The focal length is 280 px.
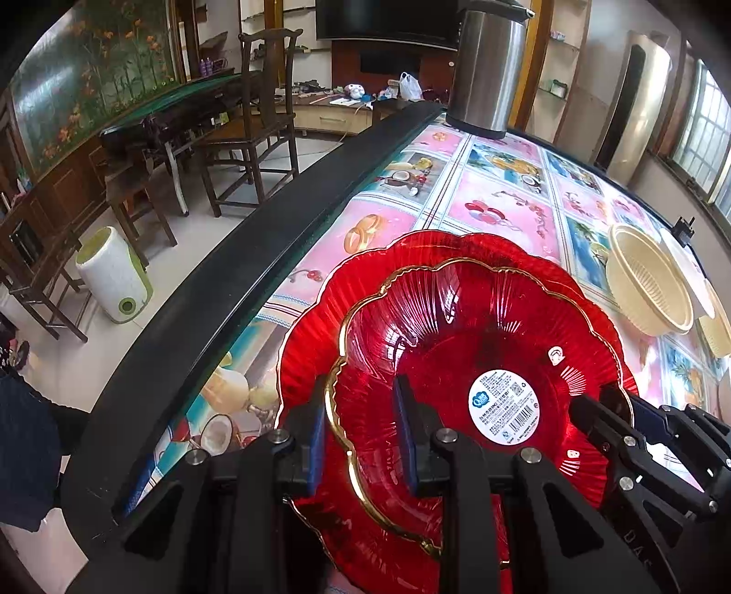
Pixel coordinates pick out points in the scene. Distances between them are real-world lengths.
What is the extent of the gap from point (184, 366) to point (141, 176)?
5.378 ft

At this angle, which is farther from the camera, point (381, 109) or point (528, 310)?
point (381, 109)

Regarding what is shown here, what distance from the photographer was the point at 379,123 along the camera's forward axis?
406 millimetres

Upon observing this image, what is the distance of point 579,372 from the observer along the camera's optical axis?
13.2 cm

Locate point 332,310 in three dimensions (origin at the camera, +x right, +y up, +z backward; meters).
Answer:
(-0.014, 0.000, -0.131)

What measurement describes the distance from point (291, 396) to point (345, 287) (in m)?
0.058

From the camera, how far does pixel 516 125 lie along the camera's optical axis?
5.266 ft

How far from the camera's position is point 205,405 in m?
0.140

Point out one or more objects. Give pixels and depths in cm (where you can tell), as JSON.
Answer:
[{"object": "white label", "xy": [503, 407], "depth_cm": 13.0}, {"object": "cream ribbed bowl", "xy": [649, 279]}, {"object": "white bin", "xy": [112, 279]}]

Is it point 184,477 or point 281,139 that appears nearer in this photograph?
point 184,477

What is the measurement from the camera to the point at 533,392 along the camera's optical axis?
13.5 cm

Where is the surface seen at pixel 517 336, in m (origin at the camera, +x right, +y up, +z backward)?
(0.095, -0.016, -0.155)

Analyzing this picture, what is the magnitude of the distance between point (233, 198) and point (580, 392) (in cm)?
178.2

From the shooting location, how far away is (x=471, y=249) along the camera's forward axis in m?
0.160

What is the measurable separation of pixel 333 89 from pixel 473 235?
8.724ft

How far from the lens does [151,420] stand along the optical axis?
127mm

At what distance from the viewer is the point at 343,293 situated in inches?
5.38

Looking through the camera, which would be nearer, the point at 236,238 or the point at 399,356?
the point at 399,356
